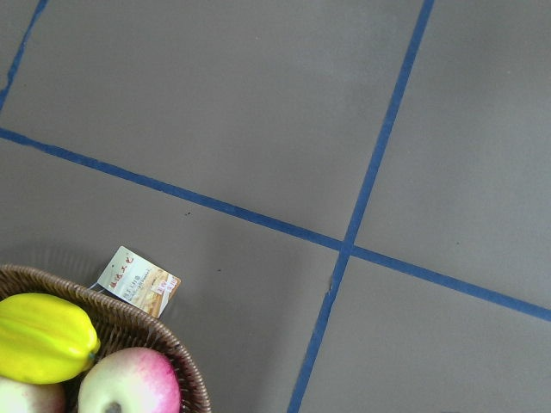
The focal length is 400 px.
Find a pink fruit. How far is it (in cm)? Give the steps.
Pixel: (134, 380)
Edge pixels: (83, 379), (176, 379)
Size in pixels = 176 - 83 = 93 px
Physical size ≈ 7.2 cm
Depth = focal length · physical size / size in pixels = 400 · 7.2 / 93 = 31.0 cm
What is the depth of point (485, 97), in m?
0.387
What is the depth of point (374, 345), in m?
0.369
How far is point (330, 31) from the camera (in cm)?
40.8
